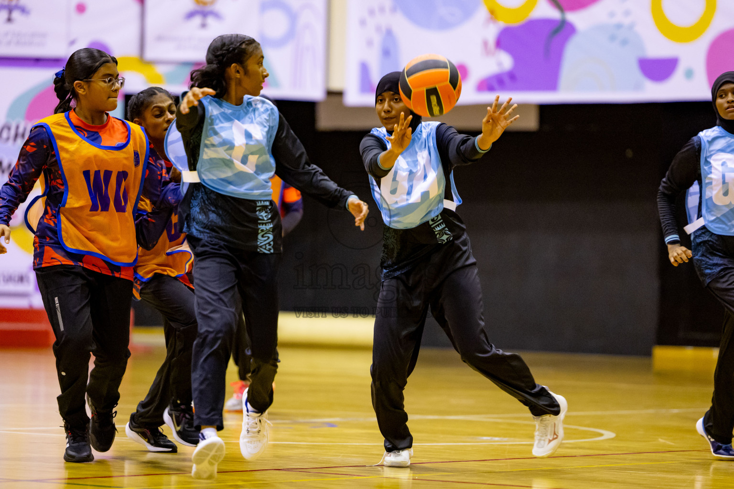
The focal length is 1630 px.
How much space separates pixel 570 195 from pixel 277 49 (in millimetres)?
5093

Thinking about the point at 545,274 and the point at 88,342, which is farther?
the point at 545,274

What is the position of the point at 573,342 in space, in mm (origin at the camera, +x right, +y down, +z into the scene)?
(2799, 1333, 22141)

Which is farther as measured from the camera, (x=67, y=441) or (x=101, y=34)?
(x=101, y=34)

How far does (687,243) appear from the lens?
1942 cm

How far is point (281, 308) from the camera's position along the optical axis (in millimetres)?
23437

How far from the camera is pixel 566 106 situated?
71.4 ft

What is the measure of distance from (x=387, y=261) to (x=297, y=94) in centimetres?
1099

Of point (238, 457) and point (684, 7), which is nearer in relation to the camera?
point (238, 457)

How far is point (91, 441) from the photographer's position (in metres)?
8.16

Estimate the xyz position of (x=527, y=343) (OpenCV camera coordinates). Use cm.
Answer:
(220, 135, 2237)

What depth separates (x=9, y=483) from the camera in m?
6.56

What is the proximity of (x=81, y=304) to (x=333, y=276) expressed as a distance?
57.2ft

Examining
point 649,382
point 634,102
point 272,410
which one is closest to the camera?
point 272,410

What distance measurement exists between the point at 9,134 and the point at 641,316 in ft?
27.7

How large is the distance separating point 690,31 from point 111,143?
10761mm

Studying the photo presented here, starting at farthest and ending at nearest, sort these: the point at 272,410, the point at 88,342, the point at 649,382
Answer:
1. the point at 649,382
2. the point at 272,410
3. the point at 88,342

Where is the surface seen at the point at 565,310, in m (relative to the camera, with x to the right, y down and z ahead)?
(2.68, 0.90, 22.08)

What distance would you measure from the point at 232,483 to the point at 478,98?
1226cm

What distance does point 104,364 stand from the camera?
788 centimetres

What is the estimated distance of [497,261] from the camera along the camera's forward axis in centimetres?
2253

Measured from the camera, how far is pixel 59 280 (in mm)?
7488

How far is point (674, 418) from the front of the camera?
39.0 ft
